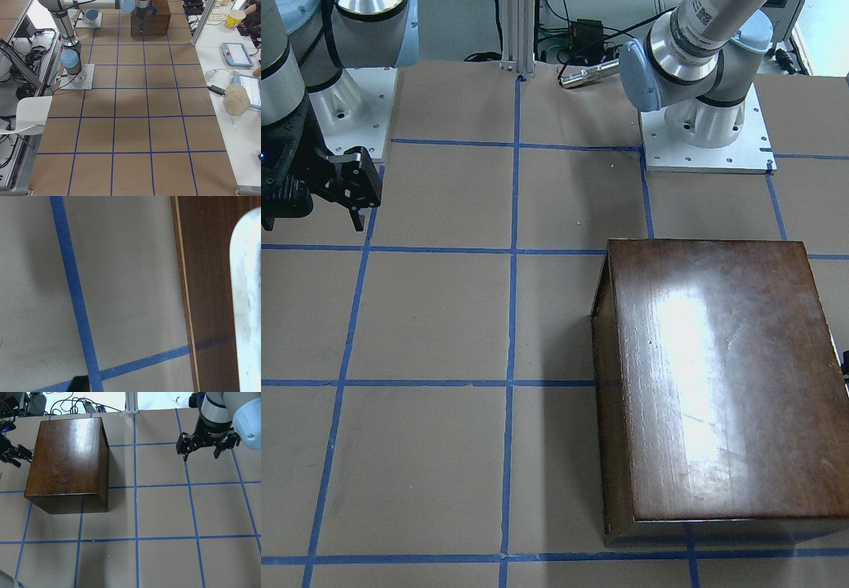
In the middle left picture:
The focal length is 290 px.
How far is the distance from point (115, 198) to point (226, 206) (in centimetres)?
10.5

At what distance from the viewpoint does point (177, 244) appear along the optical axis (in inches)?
10.63

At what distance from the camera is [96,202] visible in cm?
24.7

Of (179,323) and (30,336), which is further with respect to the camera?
(179,323)

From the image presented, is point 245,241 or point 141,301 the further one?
point 141,301

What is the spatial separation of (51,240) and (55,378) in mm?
123

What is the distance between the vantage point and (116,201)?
0.822ft

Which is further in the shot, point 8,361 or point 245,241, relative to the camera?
point 8,361

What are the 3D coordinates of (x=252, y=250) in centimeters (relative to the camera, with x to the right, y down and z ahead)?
(4.9, -1.7, 11.4)

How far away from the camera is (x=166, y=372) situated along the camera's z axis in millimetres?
302

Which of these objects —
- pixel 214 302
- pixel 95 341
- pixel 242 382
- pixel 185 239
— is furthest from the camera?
pixel 95 341

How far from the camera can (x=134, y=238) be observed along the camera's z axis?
26.2cm

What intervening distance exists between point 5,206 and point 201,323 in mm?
188

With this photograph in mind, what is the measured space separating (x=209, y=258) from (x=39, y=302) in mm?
145

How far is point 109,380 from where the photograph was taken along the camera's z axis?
288 millimetres

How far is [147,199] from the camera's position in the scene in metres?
0.256

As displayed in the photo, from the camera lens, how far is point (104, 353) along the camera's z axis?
0.920 feet

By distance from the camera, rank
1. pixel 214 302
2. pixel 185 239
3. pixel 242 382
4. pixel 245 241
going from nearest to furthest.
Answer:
pixel 245 241 < pixel 242 382 < pixel 214 302 < pixel 185 239

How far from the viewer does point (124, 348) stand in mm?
285

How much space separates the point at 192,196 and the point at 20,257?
0.146m

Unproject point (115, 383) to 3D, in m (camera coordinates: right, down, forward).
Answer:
(-0.014, 0.086, 0.290)

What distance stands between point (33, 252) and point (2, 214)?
1.46 inches

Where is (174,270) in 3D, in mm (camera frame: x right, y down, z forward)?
(42, -23, 279)
